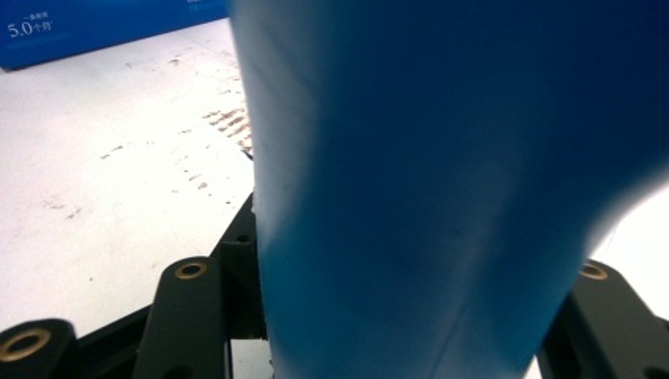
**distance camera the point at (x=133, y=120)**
Its depth is about 25.6 cm.

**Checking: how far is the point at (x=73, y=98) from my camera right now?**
Maybe 27.7 cm.

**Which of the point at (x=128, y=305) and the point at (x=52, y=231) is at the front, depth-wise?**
The point at (x=128, y=305) is in front.

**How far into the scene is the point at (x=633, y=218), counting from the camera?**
It's 19.5 cm away.

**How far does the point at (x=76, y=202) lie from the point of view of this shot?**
Depth: 19.2 cm.

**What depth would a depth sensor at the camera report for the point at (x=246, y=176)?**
That's 21.2 cm.

